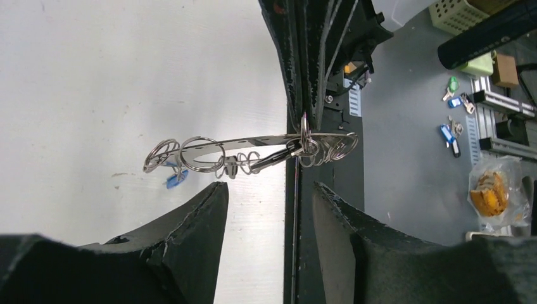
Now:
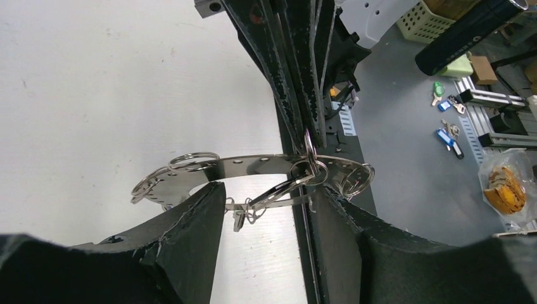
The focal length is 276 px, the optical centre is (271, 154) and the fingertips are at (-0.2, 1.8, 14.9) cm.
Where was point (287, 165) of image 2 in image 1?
[284, 141]
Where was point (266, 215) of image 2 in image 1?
[261, 176]
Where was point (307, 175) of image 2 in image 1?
[301, 146]
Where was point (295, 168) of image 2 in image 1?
[291, 142]
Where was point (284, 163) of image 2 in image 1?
[282, 140]
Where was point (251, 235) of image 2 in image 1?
[243, 192]
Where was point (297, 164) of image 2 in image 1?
[293, 140]
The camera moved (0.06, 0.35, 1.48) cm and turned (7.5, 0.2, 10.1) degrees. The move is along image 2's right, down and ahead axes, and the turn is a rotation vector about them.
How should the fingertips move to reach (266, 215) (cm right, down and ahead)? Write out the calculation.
Match in image 1: (261, 176)
Lens distortion: small
Without the rotation = (261, 176) rotated by (-7.5, -0.2, -10.1) degrees = (267, 214)
Shift in x = 267 - 266 = 1 px, too small to triangulate
Estimated depth ~ 39.4 cm
Right of the camera = (x - centre x) * depth / focal length = (266 - 271) * 39.4 / 276 = -0.7 cm
Down from the camera = (y - centre y) * depth / focal length = (215 - 154) * 39.4 / 276 = 8.7 cm
From the fingertips = (right, down, depth) - fingertips = (-0.7, 8.7, 39.4) - (-0.2, 1.8, 14.9) = (-0.5, 6.9, 24.5) cm
Between the fingers? no
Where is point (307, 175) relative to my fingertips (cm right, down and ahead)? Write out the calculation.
Match in image 1: (301, 146)
Lens distortion: small
Without the rotation = (301, 146) rotated by (-7.5, -0.2, -10.1) degrees = (301, 177)
Shift in x = 301 - 307 = -6 px, too small to triangulate
Estimated depth ~ 13.5 cm
Right of the camera = (x - centre x) * depth / focal length = (307 - 271) * 13.5 / 276 = 1.8 cm
Down from the camera = (y - centre y) * depth / focal length = (175 - 154) * 13.5 / 276 = 1.0 cm
From the fingertips = (right, down, depth) - fingertips = (1.8, 1.0, 13.5) - (-0.2, 1.8, 14.9) = (2.0, -0.8, -1.4) cm
Between the fingers? maybe
